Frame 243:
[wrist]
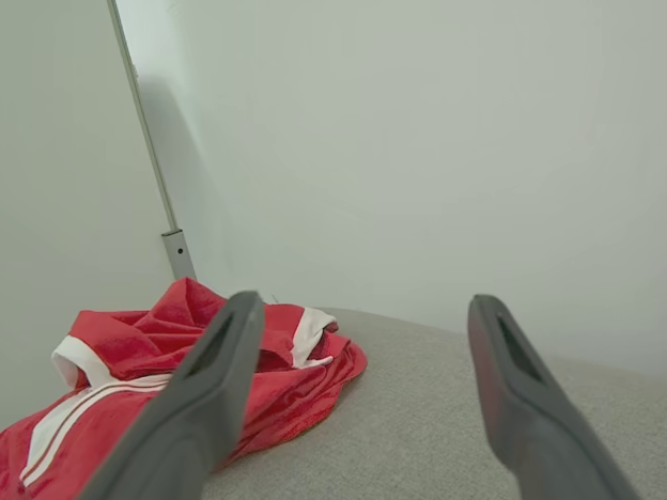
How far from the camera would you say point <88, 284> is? 1060 mm.
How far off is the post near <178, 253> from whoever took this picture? 1169 mm.
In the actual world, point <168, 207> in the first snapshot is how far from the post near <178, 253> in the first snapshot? 100 mm.
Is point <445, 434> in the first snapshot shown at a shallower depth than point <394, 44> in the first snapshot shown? Yep.
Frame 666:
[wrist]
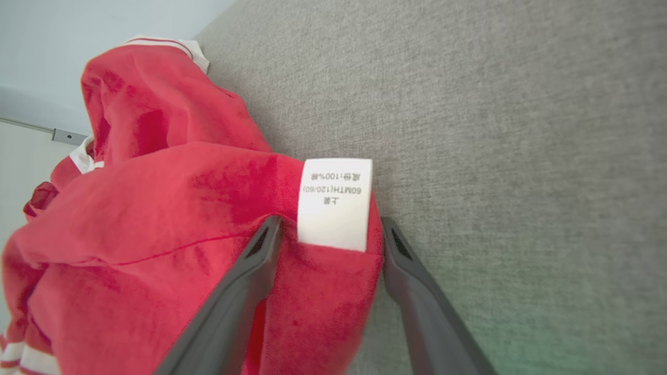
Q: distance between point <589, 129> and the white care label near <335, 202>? 79 mm.
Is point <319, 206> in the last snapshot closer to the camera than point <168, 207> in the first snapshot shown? Yep.
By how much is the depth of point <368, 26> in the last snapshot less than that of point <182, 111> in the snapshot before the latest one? 1073 mm.
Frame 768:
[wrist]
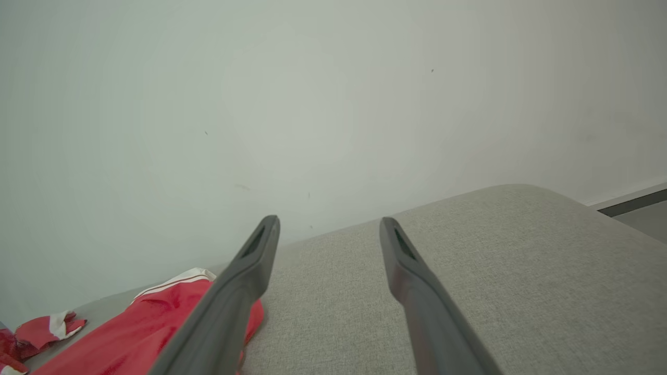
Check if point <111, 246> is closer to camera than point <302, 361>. Nope.
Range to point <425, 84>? 571 mm.
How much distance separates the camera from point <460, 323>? 63 mm.
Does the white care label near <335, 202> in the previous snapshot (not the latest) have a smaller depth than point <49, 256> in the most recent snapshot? Yep.
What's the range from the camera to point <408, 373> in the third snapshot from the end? 411 mm.
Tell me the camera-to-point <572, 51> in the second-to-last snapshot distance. 75 mm.
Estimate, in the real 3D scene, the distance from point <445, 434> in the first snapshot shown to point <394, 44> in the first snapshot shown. 570 mm.
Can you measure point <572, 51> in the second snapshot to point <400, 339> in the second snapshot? 111 mm.
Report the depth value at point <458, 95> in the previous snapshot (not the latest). 94 mm.
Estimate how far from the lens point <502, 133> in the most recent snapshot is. 602 mm.
